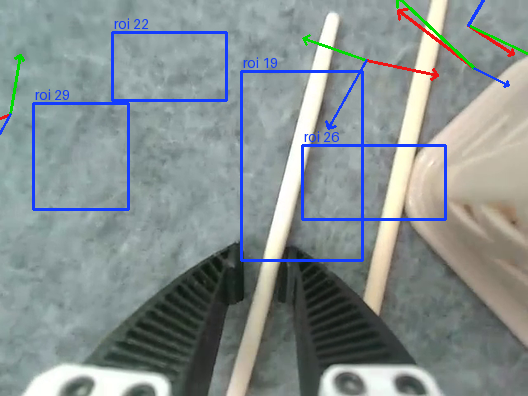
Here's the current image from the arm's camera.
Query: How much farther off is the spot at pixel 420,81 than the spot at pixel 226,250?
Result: 2.0 cm
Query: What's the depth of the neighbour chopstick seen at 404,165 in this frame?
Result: 14.2 cm
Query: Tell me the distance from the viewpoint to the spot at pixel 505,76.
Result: 14.4 cm
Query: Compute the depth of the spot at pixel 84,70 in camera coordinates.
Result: 15.0 cm
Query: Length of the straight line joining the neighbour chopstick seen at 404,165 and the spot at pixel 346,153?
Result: 2.2 cm
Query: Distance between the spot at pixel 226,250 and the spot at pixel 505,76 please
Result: 12.4 cm
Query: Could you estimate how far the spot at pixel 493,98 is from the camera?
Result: 14.3 cm
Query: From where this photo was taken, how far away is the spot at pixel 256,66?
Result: 14.7 cm
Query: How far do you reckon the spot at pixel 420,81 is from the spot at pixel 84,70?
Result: 13.1 cm
